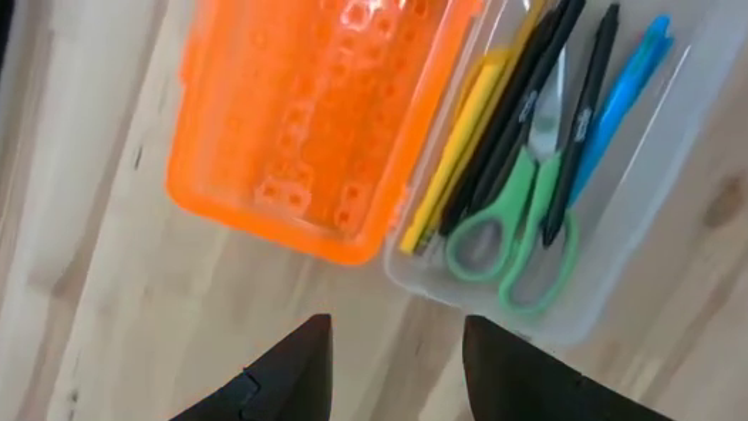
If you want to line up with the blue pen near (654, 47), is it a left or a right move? I'd say right.
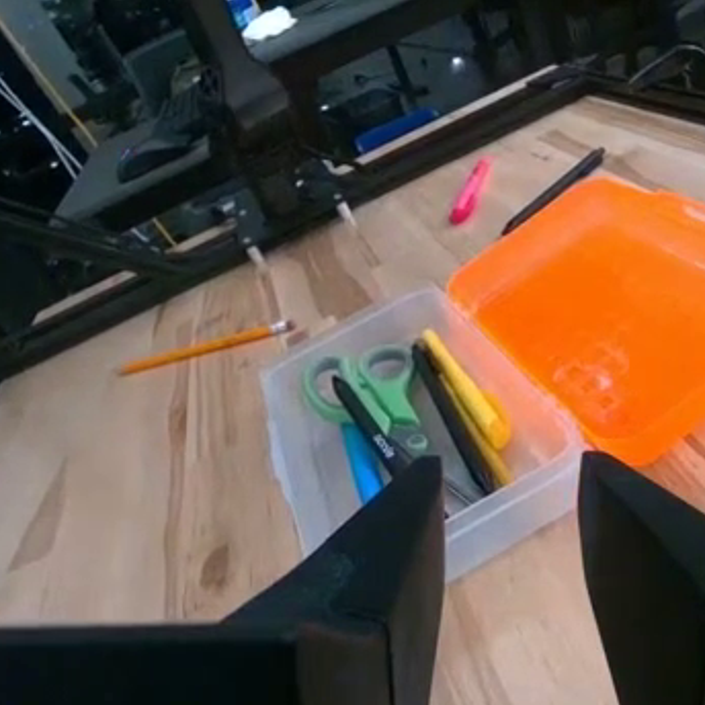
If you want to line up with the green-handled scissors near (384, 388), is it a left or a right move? I'd say left.
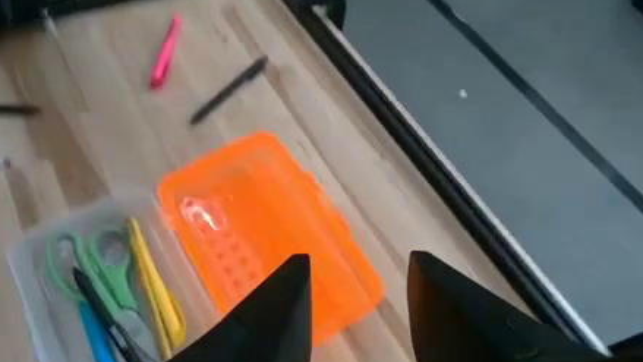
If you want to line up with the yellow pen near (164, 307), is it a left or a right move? I'd say left.
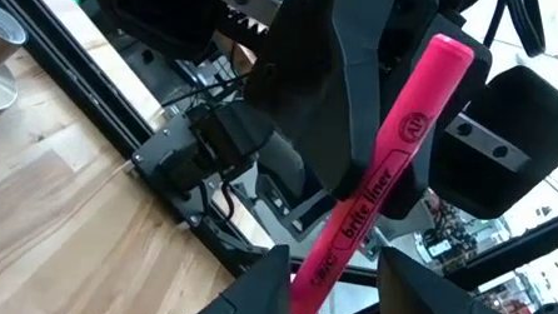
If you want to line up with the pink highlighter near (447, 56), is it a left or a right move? I'd say right.
